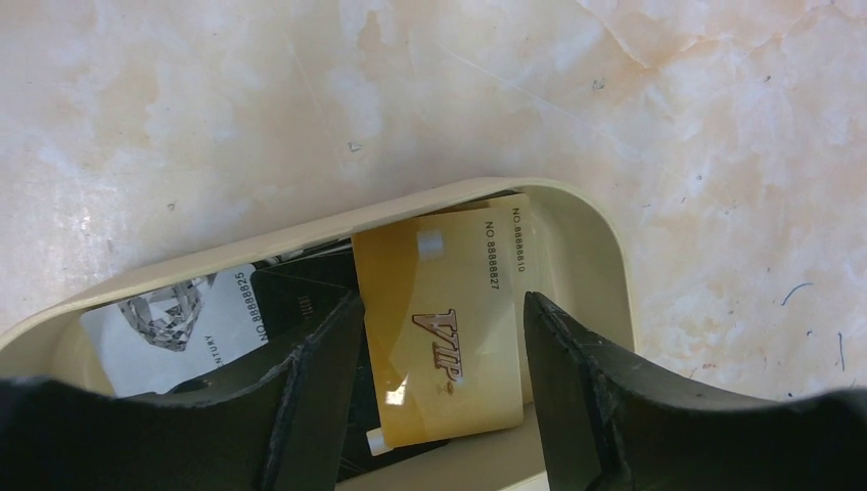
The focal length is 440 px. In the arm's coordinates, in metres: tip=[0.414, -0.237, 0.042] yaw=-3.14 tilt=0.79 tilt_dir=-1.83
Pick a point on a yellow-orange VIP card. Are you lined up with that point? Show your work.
Yellow-orange VIP card: pixel (435, 258)
Spot straight below the gripper: (438, 300)
Offset right in the picture ~ -0.001 m
Offset up in the picture ~ 0.015 m
Picture right, in the arm's axes = (cos(yaw), sin(yaw)) = (cos(-3.14), sin(-3.14)) = (-1.000, -0.002)
Picture up, in the arm's axes = (-sin(yaw), cos(yaw)) = (0.002, -1.000)
Move = offset right * picture right + offset up * picture up = -0.001 * (-1.000, -0.002) + 0.015 * (0.002, -1.000) = (0.001, -0.015) m
Goal = tip + move = (0.414, -0.237) + (0.001, -0.015) = (0.415, -0.252) m
Length of the move = sqrt(0.001**2 + (-0.015)**2) = 0.015 m
Lined up (within 0.02 m)? 0.015 < 0.02, so yes
